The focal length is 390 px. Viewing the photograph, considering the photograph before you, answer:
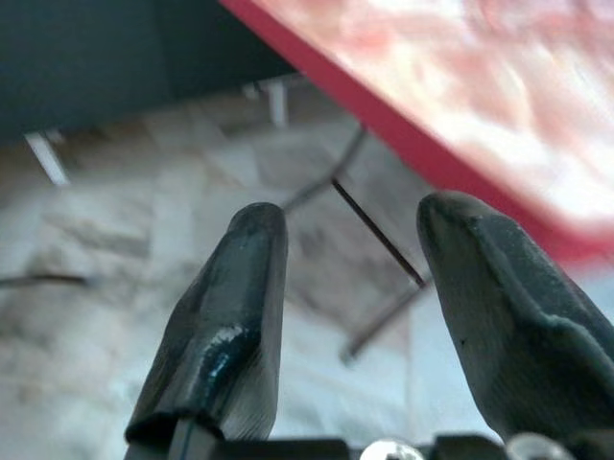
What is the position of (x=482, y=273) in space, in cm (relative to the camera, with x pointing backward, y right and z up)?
(-6.7, 3.0, -0.8)

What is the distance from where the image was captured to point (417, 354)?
82.1cm

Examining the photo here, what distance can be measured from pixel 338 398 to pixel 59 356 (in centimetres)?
60.3

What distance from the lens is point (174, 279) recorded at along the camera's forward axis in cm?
93.6

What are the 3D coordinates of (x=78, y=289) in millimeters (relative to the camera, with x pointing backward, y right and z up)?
(-917, -549, -150)

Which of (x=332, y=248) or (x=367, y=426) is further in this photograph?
(x=332, y=248)

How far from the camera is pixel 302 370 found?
791mm

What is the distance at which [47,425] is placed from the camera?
757 millimetres

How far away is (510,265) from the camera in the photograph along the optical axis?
6.3 centimetres

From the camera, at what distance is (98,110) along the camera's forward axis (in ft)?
3.173

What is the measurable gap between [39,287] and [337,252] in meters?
0.728

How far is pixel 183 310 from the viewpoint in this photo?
0.062 metres

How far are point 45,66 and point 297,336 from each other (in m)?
0.820

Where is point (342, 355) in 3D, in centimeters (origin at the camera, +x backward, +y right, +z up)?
(-81.4, 7.5, -27.1)

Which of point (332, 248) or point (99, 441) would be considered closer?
point (99, 441)

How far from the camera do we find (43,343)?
845 millimetres

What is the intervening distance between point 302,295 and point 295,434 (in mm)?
298

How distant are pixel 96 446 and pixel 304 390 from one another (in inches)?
16.11

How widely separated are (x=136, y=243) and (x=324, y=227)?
1.647 feet

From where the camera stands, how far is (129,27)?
860 mm
